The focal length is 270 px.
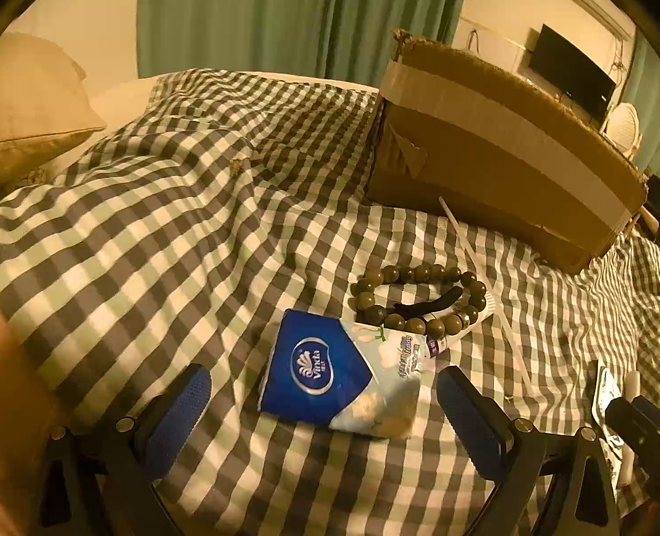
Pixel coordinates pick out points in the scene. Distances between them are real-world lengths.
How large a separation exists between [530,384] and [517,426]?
126 mm

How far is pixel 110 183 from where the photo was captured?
0.10 m

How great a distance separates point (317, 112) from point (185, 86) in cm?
19.2

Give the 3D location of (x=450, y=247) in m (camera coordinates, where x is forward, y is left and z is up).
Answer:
(0.206, -0.097, 0.018)

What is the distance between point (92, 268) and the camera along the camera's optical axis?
77 mm

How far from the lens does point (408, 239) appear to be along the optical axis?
0.20 m

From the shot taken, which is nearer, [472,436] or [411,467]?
[472,436]

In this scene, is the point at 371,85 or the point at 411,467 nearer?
the point at 411,467

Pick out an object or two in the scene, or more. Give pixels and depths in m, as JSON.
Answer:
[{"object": "cardboard box", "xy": [502, 148], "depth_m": 0.160}, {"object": "checked bed cover", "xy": [156, 215], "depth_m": 0.118}, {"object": "tissue pack", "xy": [334, 375], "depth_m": 0.115}]

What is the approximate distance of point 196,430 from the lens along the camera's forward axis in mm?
95

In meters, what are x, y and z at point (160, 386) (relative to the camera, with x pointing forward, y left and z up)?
(0.089, 0.069, -0.047)

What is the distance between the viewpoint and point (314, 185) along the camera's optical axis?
0.768 feet

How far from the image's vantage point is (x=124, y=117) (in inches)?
12.94

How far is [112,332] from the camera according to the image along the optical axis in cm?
7.7

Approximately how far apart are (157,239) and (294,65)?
192.9 cm

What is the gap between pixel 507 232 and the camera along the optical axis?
218 millimetres

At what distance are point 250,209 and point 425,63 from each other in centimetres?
15.4

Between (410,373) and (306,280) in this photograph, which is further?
(306,280)
